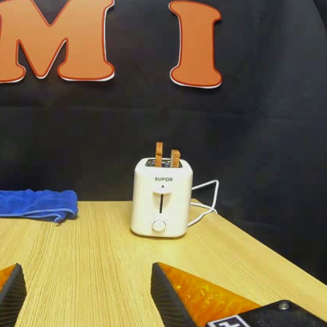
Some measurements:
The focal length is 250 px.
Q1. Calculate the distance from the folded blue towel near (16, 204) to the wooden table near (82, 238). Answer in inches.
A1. About 9.2 inches.

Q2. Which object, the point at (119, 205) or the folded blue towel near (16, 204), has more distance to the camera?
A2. The point at (119, 205).

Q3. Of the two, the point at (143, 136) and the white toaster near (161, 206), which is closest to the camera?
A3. The white toaster near (161, 206).

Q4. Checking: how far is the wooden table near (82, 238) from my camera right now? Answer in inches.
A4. About 18.6 inches.

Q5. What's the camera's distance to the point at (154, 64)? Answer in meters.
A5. About 0.657 meters.

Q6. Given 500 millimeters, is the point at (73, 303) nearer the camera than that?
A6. Yes.

